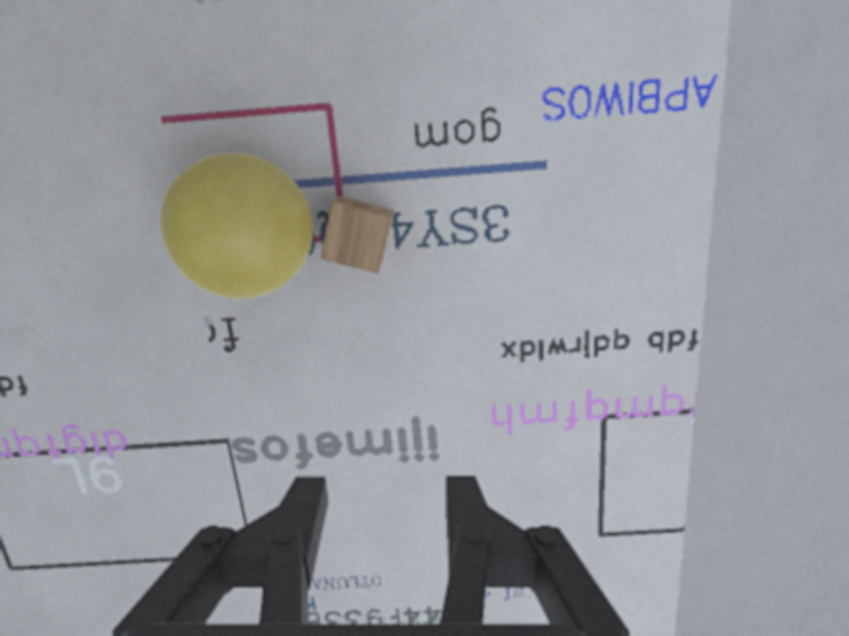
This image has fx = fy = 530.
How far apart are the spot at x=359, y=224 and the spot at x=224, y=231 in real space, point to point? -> 6.1 cm
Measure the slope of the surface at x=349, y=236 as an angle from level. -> 0°
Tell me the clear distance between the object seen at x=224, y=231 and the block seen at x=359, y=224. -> 0.5 cm
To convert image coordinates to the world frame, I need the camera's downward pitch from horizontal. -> 72°
